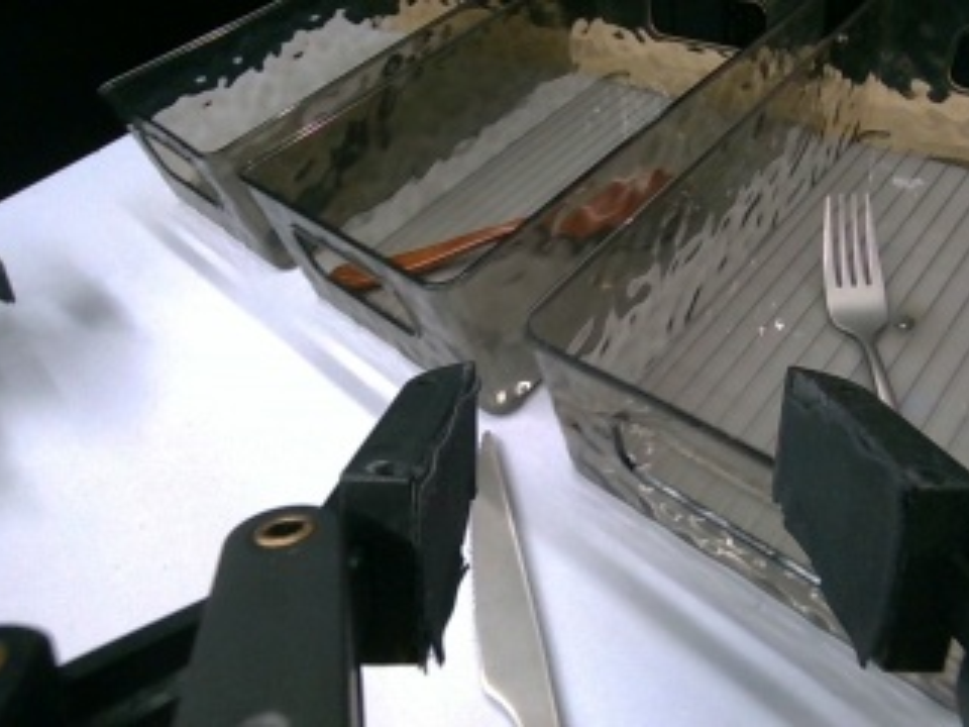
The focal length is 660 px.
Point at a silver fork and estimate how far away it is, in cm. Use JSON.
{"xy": [849, 249], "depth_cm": 29.6}
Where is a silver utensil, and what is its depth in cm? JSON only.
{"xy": [516, 683], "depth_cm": 20.3}
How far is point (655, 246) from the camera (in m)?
0.243
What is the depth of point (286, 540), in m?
0.064
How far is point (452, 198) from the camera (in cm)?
38.6
